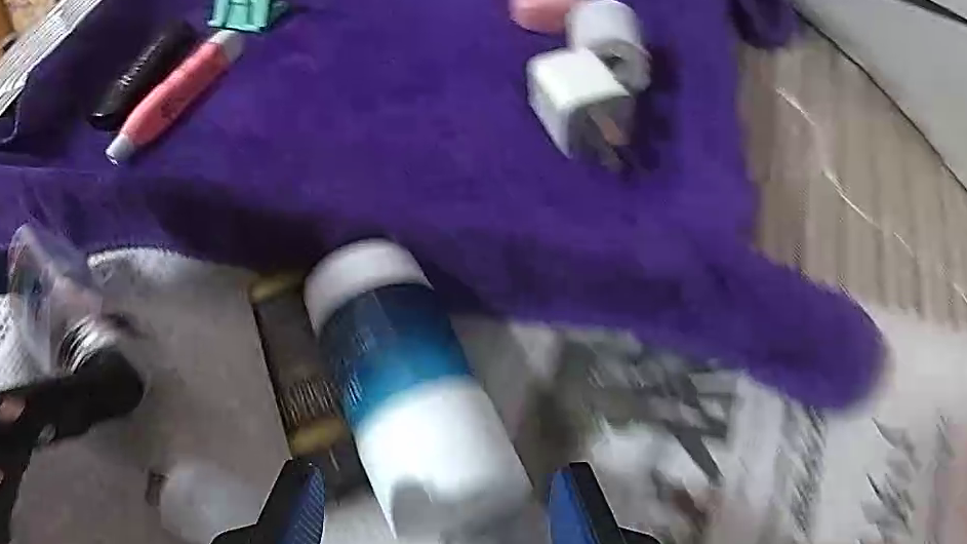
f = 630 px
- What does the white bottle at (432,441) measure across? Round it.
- about 3 cm
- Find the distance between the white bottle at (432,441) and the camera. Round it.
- about 14 cm
